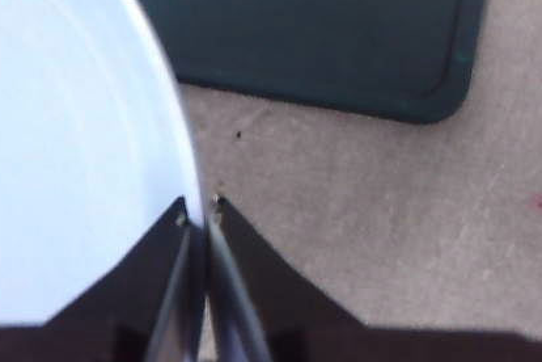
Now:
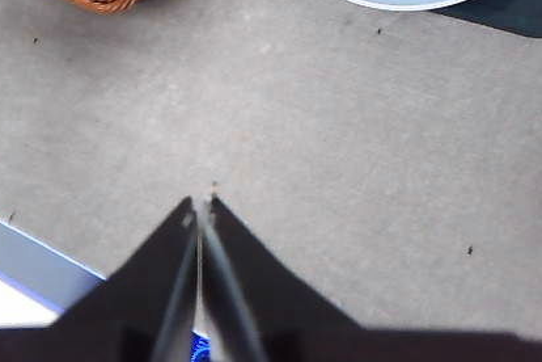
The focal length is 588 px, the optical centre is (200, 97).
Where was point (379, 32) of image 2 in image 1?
[238, 136]
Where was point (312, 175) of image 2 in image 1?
hidden
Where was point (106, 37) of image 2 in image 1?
out of view
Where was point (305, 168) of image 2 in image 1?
hidden
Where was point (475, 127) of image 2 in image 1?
[368, 252]
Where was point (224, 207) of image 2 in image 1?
on the gripper
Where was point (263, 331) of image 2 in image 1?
on the gripper
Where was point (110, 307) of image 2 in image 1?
on the gripper
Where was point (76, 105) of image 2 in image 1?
out of view
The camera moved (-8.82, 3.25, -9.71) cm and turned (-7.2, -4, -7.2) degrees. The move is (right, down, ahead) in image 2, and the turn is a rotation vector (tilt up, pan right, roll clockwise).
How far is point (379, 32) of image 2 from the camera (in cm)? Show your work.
In image 1: (238, 136)
Lens distortion: small
Corrected for the turn = (238, 136) rotated by (7.2, 4, 7.2) degrees = (279, 69)
Parallax in x = 279 − 379 = -100 px
Pixels from centre = 279 − 200 = 79 px
Depth = (focal length × move right − pixels from centre × move ahead) / parallax = (588 × (-8.82) − 79 × (-9.71)) / (-100) = (-5186.16 − (-767.09)) / (-100) = -4419.07 / (-100) = 44.2 cm
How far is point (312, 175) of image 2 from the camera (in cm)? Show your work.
In image 1: hidden, so can't triangulate
Depth by eye ≈ 43.0 cm
